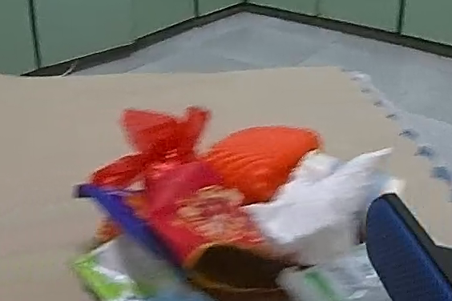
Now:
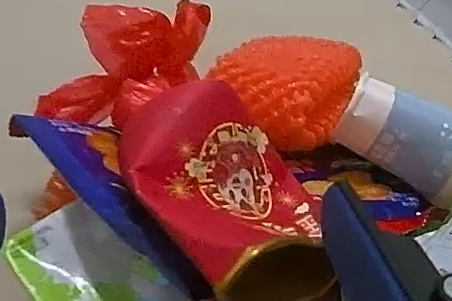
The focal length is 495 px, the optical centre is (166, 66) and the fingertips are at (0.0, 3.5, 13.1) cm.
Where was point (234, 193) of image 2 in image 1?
[213, 227]
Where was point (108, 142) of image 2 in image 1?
[138, 199]
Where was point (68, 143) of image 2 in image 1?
[113, 201]
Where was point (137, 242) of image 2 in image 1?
[159, 257]
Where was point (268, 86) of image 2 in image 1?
[241, 162]
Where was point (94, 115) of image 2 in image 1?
[129, 182]
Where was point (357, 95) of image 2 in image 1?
[303, 167]
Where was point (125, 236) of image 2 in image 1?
[152, 254]
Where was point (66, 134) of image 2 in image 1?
[112, 196]
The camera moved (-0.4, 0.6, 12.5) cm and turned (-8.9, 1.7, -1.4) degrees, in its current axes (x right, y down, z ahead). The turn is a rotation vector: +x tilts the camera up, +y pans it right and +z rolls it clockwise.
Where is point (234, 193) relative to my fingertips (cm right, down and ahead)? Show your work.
In image 1: (213, 227)
Lens distortion: too large to triangulate
Estimated depth: about 15.1 cm
Right of the camera = (x - centre x) * depth / focal length = (234 - 166) * 15.1 / 495 = 2.1 cm
Down from the camera = (y - centre y) * depth / focal length = (193 - 66) * 15.1 / 495 = 3.9 cm
From the fingertips = (right, down, depth) - fingertips = (2.1, 3.9, 15.1) - (0.0, 3.5, 13.1) = (2.1, 0.4, 2.0) cm
Between the fingers? no
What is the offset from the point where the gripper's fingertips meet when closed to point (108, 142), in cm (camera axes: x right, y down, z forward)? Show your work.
In image 1: (138, 199)
Lens distortion: too large to triangulate
Estimated depth: about 19.7 cm
Right of the camera = (x - centre x) * depth / focal length = (108 - 166) * 19.7 / 495 = -2.3 cm
Down from the camera = (y - centre y) * depth / focal length = (142 - 66) * 19.7 / 495 = 3.0 cm
From the fingertips = (right, down, depth) - fingertips = (-2.3, 3.0, 19.7) - (0.0, 3.5, 13.1) = (-2.3, -0.5, 6.6) cm
Between the fingers? no
